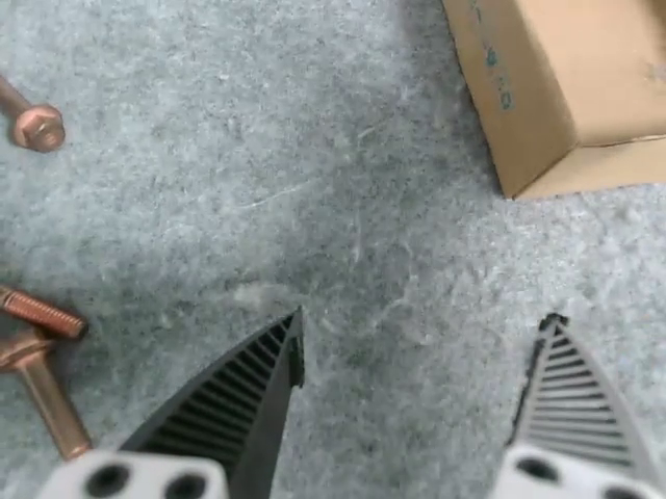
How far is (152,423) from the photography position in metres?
0.085

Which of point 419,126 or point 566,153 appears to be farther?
point 419,126

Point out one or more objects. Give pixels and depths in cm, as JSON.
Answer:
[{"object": "hex-headed bolt", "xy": [36, 127], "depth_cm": 18.7}, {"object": "cardboard box", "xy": [541, 94], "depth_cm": 18.2}]

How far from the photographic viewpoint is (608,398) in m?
0.089

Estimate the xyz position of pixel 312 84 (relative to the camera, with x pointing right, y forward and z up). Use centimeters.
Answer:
(-1.0, 22.7, 7.9)

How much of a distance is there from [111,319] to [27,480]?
61 mm

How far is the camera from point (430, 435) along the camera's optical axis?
0.606 feet

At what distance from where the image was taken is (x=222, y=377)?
0.330ft

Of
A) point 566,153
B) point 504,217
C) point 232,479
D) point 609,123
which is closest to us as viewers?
point 232,479

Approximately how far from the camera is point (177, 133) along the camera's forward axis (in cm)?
21.0

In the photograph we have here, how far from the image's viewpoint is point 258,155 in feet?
0.696

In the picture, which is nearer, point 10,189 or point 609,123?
point 10,189

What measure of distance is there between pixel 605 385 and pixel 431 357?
0.104 m

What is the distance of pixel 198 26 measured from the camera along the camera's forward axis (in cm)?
22.9

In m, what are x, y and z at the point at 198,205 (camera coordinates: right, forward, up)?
(-0.058, 0.201, 0.018)

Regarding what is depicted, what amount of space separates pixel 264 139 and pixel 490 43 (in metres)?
0.109

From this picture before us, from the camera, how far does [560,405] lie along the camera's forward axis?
9.0 cm

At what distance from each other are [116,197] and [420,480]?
16.7 cm
